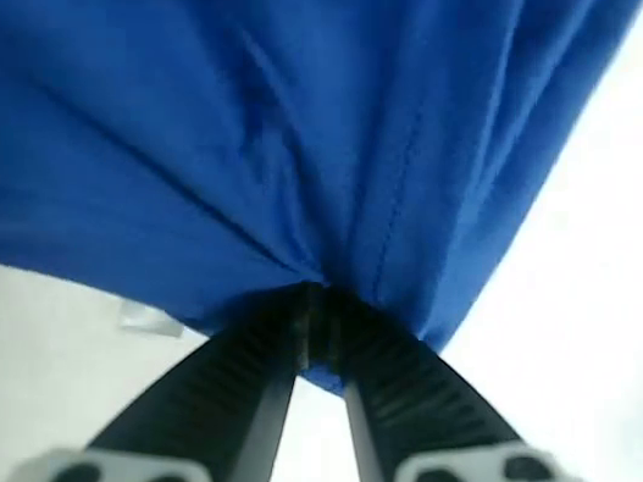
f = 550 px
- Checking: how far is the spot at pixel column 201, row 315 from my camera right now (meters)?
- 0.128m from the camera.
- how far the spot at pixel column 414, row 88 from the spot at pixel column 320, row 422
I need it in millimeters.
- Just about 81mm.
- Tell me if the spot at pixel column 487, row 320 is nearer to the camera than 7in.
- Yes.
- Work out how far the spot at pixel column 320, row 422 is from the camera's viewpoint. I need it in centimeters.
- Around 13.5cm.
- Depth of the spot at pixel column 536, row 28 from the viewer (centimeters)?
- The spot at pixel column 536, row 28 sits about 10.2cm away.
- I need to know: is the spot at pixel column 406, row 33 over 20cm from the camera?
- No.
